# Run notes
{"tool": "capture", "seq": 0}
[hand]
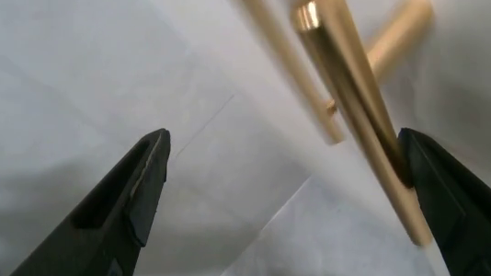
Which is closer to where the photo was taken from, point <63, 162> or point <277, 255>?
point <63, 162>

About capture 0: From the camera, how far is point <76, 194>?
539 mm

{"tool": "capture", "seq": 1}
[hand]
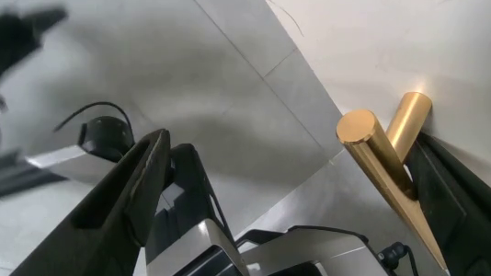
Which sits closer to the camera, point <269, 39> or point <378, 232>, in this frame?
point <269, 39>

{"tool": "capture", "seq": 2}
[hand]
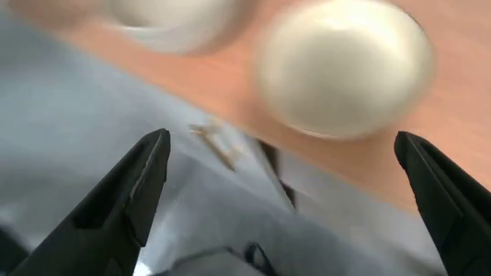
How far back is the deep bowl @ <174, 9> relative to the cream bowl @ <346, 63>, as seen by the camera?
73 mm

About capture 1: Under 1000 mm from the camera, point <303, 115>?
yep

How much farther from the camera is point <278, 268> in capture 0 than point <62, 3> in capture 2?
360 mm

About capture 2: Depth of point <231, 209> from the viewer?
1060 mm

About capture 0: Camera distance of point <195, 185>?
637 mm

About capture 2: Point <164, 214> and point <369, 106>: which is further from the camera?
point <164, 214>

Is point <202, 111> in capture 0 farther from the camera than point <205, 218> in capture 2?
nope

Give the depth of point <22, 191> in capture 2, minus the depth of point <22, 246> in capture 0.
92 mm

